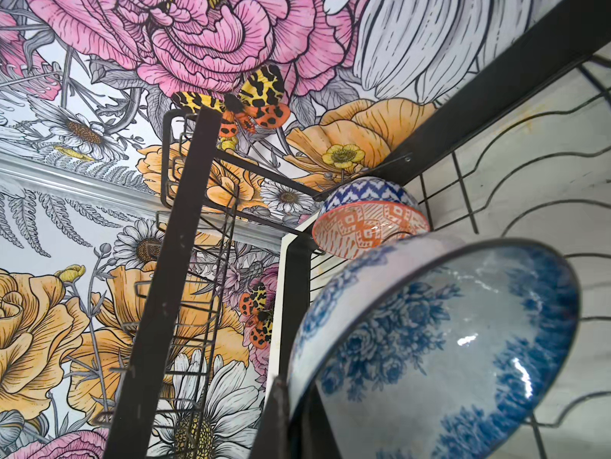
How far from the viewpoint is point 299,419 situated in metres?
0.069

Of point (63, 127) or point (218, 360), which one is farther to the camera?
point (218, 360)

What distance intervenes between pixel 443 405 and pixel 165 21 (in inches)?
14.43

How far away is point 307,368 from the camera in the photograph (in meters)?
0.074

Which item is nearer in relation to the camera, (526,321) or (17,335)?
(526,321)

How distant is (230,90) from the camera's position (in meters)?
0.320

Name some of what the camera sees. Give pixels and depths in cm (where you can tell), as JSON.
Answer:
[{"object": "blue-white floral bowl", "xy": [450, 349], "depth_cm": 12.8}, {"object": "orange-white bowl", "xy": [368, 232]}]

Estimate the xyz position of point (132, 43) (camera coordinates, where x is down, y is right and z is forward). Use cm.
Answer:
(-18.8, -18.8, 27.7)

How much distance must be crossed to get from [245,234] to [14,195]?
463mm

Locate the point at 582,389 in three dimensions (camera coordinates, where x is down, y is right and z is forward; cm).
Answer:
(8.7, 16.0, 15.3)

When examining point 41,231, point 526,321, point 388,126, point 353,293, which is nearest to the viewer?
point 353,293

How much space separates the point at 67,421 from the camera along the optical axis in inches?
16.80

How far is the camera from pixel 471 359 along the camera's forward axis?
0.128 m

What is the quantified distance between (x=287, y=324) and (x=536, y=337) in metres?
0.333

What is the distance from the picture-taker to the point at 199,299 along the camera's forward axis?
592 millimetres

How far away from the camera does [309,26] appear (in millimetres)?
253

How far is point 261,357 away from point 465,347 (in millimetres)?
586

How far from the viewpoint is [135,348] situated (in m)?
0.127
